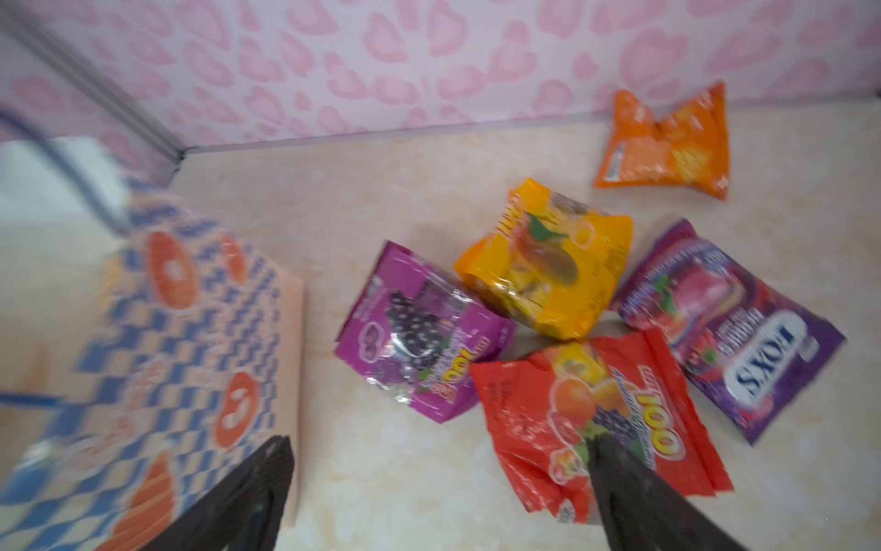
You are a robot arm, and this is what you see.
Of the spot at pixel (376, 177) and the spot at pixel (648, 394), the spot at pixel (376, 177) is lower.
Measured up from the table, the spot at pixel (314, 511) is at 0.000 meters.
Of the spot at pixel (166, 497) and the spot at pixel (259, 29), the spot at pixel (259, 29) is lower.
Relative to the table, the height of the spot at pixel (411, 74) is 0.073 meters.
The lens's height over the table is 0.361 meters.
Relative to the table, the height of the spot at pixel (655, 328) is 0.028 meters.
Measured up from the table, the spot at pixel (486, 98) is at 0.024 meters.
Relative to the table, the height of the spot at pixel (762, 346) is 0.021 meters.
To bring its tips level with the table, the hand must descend 0.257 meters.
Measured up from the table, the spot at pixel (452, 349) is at 0.062 meters.
